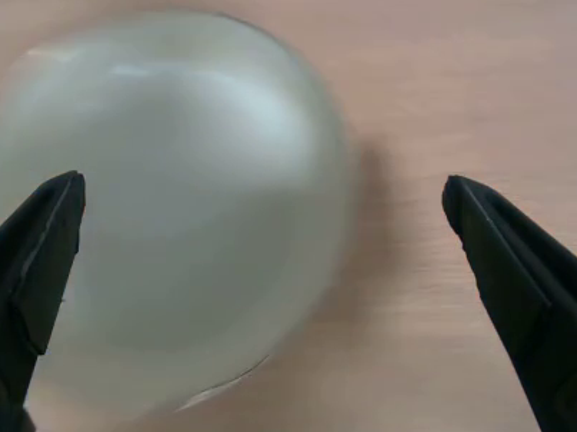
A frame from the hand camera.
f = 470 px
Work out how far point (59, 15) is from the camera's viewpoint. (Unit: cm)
approx. 22.5cm
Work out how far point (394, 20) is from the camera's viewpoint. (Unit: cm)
approx. 20.7cm
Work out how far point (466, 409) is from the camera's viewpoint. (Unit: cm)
approx. 15.6cm
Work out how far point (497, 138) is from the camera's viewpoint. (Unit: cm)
approx. 18.6cm
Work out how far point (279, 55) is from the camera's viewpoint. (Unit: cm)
approx. 19.5cm
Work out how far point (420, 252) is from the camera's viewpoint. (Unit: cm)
approx. 17.3cm
